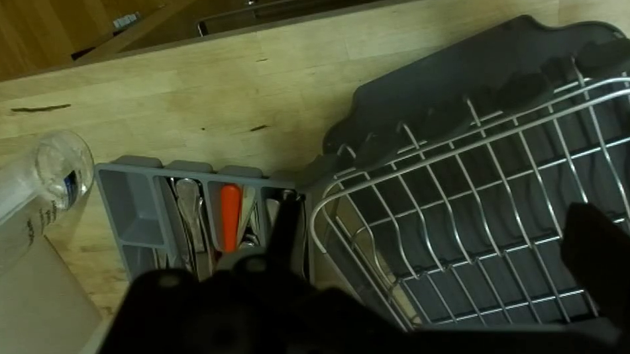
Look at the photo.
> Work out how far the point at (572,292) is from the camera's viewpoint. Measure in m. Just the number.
0.524
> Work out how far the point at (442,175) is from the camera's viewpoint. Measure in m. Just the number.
0.488
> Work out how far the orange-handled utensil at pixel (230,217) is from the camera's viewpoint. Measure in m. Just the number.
0.595
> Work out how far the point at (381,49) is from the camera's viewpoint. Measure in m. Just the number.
0.466
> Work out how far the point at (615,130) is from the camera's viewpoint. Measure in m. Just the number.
0.430
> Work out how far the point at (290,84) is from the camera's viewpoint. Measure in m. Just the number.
0.508
